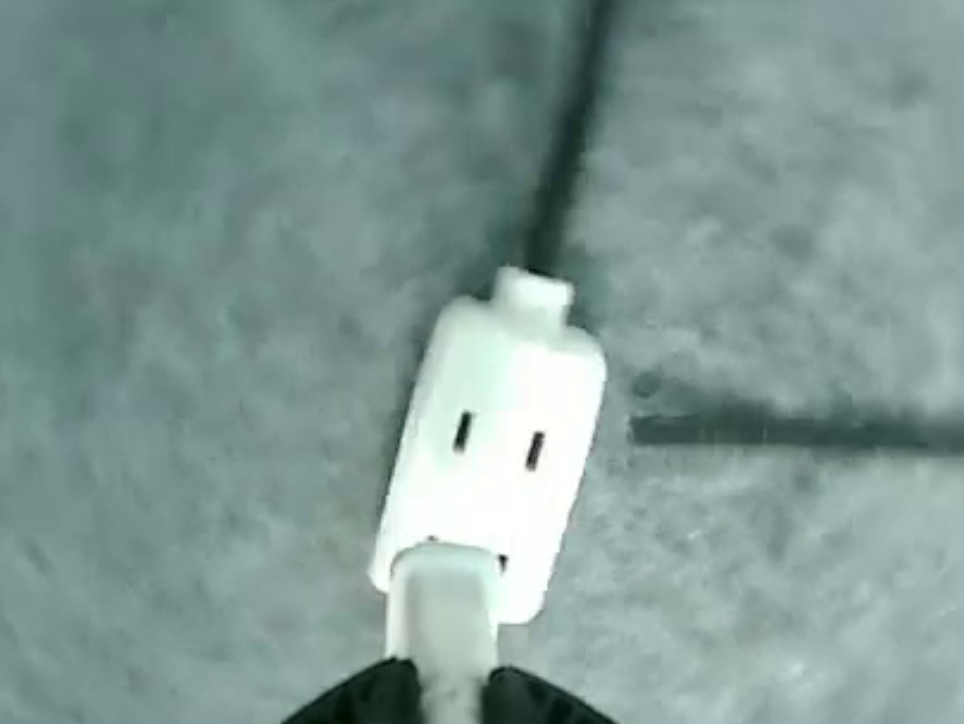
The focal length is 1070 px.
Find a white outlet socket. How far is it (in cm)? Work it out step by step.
Position in the image: (489, 429)
Endpoints: (406, 418), (583, 466)
Size in pixels = √((583 - 406)² + (466 - 418)²) = 183 px
Actual size ≈ 3.0 cm
Distance = focal length · actual size / size in pixels = 1070 · 3.0 / 183 = 17.5 cm
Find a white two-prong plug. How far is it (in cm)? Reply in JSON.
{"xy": [448, 610], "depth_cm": 14.5}
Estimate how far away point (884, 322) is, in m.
0.18
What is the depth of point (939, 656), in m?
0.21
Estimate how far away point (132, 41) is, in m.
0.16
